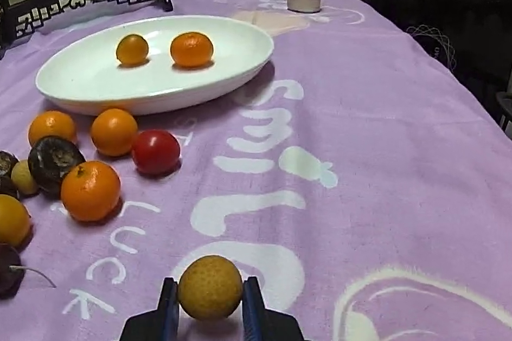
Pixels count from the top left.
Someone ordered these by distance from the lens, farthest first: the tangerine located at (191, 49), then the small orange fruit located at (92, 186). Is that correct or wrong?
Answer: correct
If the small orange fruit located at (92, 186) should be pushed away from the small tan fruit located at (210, 286), do the fingers go on its left or right side in the camera image?
Answer: right
To bring the big orange located at (50, 122) to the middle of the view, should the viewport pan left or right?
Answer: left
If a bug swapped left and right in a detector, which object would it wrongly call the right one, the small orange fruit located at (92, 186) or the tangerine located at (191, 49)?
Answer: the small orange fruit
If you cut the photo vertically between the small tan fruit located at (210, 286) and the big orange located at (50, 122), would the big orange located at (50, 122) be on the left-hand piece?
Answer: yes
Scanning the photo bottom row first and moving up, which gets encountered later, the big orange located at (50, 122) or the small tan fruit located at (210, 286)?
Answer: the big orange
